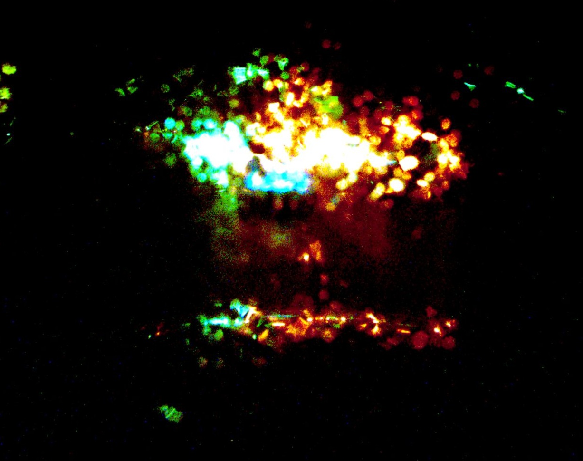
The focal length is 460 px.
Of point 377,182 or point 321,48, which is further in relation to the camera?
point 321,48

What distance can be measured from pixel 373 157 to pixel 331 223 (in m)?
3.25

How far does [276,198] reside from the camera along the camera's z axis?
9683 mm

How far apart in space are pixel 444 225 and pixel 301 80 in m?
48.7

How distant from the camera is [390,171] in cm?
1073

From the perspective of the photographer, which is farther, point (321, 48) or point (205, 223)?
point (321, 48)

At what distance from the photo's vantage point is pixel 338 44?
169ft

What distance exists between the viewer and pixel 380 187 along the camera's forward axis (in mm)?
10835

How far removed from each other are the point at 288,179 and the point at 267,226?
2.05 m

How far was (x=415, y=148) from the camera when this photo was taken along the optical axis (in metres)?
10.7

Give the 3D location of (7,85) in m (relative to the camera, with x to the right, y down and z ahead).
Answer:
(-17.37, -8.62, 27.02)

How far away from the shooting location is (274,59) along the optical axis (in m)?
27.7

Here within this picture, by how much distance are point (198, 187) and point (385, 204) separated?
6.13 meters

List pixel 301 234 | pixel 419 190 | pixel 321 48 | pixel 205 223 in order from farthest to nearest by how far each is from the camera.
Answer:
pixel 321 48 → pixel 419 190 → pixel 301 234 → pixel 205 223

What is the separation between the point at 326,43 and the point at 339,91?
227 inches

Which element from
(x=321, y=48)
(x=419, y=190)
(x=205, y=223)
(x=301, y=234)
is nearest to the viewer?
(x=205, y=223)

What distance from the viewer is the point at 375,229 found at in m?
7.59

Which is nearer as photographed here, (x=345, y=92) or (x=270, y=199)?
(x=270, y=199)

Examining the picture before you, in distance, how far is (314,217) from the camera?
380 inches

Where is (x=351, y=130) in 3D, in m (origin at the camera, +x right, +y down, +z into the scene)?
(7.38, -11.64, 54.21)

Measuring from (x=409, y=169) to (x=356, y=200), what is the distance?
1.43 m

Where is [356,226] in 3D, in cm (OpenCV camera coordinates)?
(109, -6, 785)

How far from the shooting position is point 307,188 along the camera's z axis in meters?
9.73
